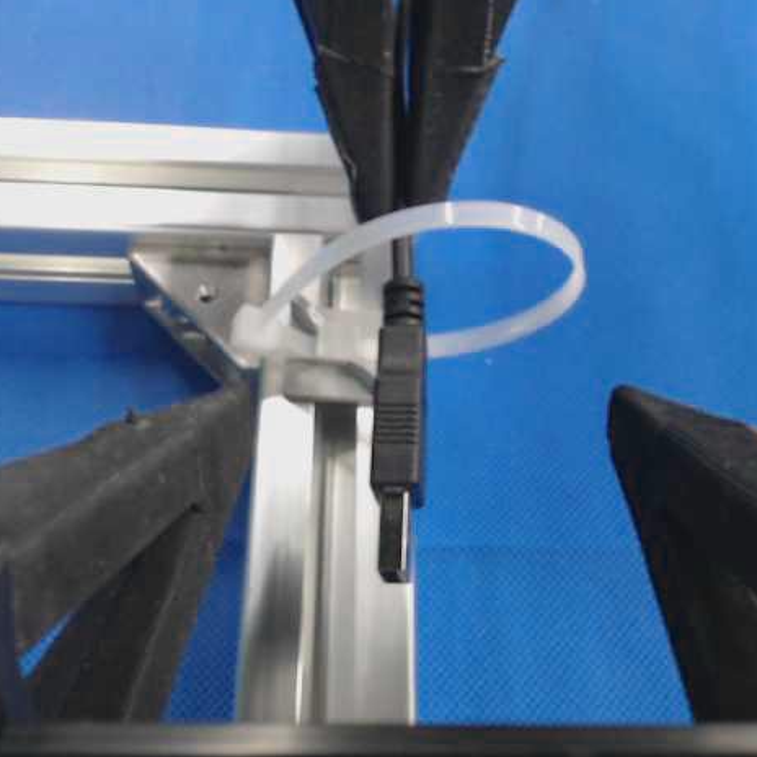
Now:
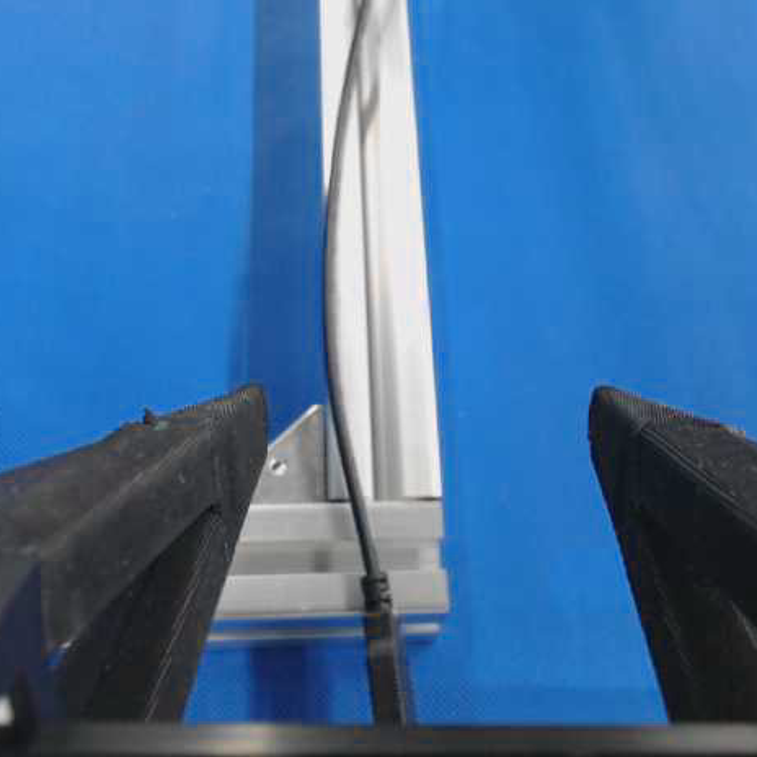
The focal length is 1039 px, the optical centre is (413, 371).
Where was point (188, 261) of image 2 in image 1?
out of view
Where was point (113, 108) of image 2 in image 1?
out of view
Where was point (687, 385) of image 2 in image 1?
out of view
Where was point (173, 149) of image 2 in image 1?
out of view
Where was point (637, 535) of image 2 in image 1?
on the gripper
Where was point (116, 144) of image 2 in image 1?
out of view
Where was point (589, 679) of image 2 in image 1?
out of view
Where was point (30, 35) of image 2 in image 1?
out of view
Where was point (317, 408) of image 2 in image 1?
out of view
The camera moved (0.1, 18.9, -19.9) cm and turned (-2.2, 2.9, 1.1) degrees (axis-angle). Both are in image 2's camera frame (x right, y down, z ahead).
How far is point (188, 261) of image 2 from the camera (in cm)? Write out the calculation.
Same point in image 1: out of view, so can't triangulate
Depth by eye ~ 33.3 cm
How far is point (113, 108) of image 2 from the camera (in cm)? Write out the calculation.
Same point in image 1: out of view, so can't triangulate
Depth by eye ~ 35.9 cm
